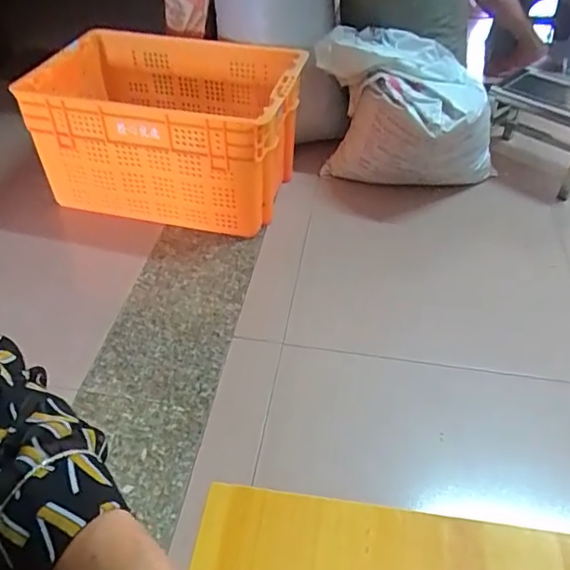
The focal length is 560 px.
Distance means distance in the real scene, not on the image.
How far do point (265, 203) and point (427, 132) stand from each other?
41.4 cm

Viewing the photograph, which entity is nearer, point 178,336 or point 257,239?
point 178,336

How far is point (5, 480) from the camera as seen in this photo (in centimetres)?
28.7

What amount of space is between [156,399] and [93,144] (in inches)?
23.93

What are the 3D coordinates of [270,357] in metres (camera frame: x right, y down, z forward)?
(-0.031, 0.150, 1.151)

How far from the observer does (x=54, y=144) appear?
4.218 feet

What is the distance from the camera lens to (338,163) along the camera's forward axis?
152.5 cm

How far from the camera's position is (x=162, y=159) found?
4.083 feet

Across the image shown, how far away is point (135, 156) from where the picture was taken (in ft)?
4.110

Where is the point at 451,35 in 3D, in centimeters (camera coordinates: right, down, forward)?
(46.4, -69.2, 155.7)

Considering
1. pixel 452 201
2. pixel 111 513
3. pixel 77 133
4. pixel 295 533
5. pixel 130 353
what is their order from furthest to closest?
pixel 452 201
pixel 77 133
pixel 130 353
pixel 295 533
pixel 111 513

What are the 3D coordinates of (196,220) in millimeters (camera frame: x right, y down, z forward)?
(-215, -156, 1356)

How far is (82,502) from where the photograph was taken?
0.915 ft

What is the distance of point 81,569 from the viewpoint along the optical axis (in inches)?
9.94

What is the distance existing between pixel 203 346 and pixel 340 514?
2.586 feet

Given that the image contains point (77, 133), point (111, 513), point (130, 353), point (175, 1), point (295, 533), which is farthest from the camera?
point (175, 1)

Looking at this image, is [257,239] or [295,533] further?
[257,239]

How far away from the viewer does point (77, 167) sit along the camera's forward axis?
1319 mm

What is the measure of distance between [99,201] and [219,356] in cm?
56.9

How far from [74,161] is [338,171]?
0.683 metres

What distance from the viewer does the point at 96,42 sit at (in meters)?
1.461

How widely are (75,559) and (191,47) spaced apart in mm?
1358

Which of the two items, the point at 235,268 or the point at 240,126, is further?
the point at 235,268
